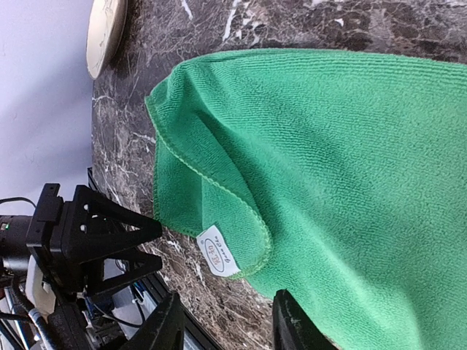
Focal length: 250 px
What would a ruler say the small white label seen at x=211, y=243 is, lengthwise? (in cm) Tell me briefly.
It measures roughly 3.5 cm.
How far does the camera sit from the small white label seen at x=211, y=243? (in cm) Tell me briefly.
16.3 cm, roughly.
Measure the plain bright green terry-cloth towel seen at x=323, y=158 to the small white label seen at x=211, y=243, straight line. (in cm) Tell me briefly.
Approximately 9.3 cm.
